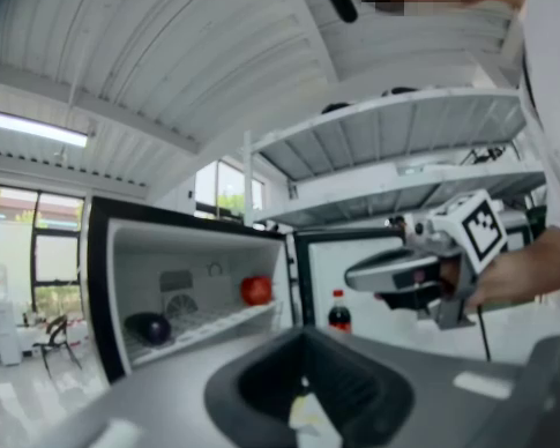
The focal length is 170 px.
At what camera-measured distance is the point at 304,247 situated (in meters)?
0.442

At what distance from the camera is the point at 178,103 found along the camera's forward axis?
162.5 centimetres

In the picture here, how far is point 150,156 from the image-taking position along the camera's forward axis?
2416 millimetres

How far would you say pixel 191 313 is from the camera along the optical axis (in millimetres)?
381

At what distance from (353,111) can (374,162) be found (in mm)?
612

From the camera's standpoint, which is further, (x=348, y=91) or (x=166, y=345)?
(x=348, y=91)

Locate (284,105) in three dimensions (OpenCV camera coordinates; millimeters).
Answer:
(25, -1255, 1679)

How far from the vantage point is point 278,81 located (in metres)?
1.521

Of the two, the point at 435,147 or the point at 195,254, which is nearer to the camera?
the point at 195,254

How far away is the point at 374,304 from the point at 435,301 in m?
0.350

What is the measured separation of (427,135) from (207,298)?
1.442 metres

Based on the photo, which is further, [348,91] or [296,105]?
[296,105]

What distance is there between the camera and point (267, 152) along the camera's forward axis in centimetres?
109.6

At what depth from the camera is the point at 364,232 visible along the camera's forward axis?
1.608ft

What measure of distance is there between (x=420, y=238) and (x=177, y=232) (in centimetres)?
32.5

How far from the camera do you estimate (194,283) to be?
43.1cm

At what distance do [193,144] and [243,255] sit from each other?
94.92 inches

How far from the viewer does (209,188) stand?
4962 mm

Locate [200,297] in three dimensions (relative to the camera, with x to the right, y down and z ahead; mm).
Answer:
(-219, 194, 431)

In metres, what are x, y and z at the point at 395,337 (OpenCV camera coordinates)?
(0.373, 0.372, 0.426)

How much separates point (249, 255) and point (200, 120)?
2.189 m

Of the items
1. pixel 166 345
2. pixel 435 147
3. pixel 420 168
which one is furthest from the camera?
pixel 420 168

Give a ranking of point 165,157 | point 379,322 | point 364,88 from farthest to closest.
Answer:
point 165,157, point 364,88, point 379,322
